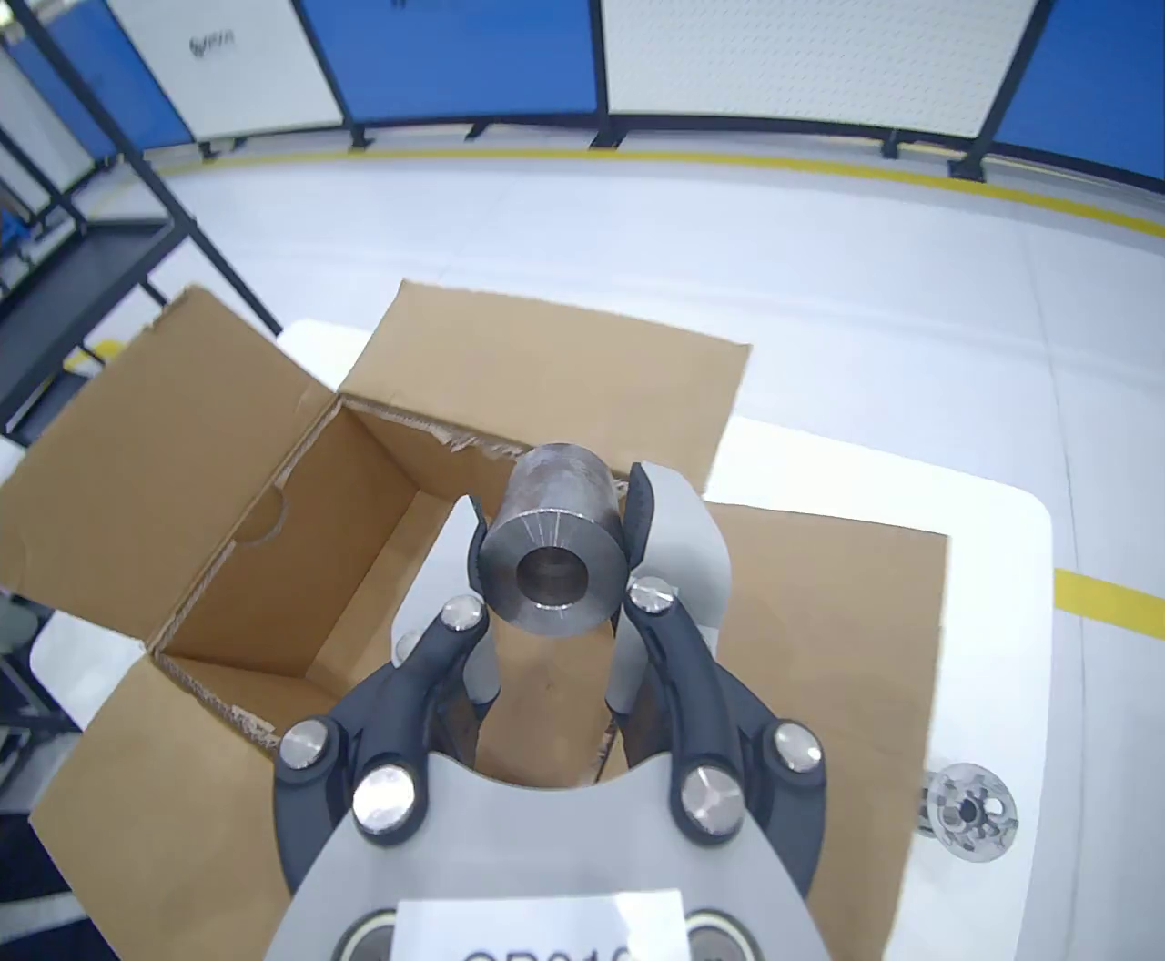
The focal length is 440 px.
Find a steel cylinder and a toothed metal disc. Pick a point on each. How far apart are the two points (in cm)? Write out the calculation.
Steel cylinder: pixel (556, 563), depth ≈ 11.0 cm
Toothed metal disc: pixel (970, 812), depth ≈ 25.1 cm
Gap across the image ≈ 31.6 cm
Depth gap = 25.1 − 11.0 = 14.1 cm
Distance = √(gap across the image² + depth gap²) = √(31.6² + 14.1²) = 34.6 cm
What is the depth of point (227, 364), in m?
0.30
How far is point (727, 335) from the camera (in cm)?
137.4
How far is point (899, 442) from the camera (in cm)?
111.3
